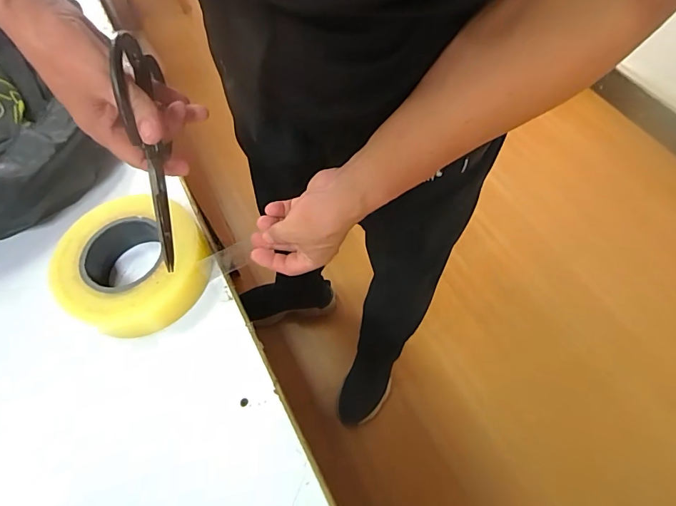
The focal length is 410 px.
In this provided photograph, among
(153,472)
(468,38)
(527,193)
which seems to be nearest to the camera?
(468,38)

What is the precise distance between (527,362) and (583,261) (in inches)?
17.76

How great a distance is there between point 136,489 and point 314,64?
0.934 meters

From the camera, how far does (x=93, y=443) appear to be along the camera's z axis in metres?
0.842

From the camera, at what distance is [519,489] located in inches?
33.02

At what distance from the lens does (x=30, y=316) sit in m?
0.848

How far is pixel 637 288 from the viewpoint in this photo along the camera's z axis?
3.831ft

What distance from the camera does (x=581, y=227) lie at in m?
1.381

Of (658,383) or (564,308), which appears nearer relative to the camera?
(658,383)

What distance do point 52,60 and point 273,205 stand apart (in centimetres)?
21.5

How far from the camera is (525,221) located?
1.371 metres

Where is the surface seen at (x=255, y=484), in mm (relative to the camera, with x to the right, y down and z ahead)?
(-200, 563, 1007)

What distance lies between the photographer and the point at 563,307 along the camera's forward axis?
1140 mm

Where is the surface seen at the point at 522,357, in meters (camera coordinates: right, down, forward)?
(0.473, 0.267, 1.046)

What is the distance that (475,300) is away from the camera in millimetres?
1146

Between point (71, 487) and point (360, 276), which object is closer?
point (71, 487)

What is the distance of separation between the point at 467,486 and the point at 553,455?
198mm

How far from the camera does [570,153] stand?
1.524 meters

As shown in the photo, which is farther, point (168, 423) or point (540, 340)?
point (540, 340)

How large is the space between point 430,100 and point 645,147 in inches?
60.99

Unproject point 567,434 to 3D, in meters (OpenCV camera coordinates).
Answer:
(0.510, 0.403, 0.909)

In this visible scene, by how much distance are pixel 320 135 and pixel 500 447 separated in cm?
82.1

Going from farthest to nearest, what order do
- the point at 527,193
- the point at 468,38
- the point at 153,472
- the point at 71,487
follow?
the point at 527,193, the point at 153,472, the point at 71,487, the point at 468,38
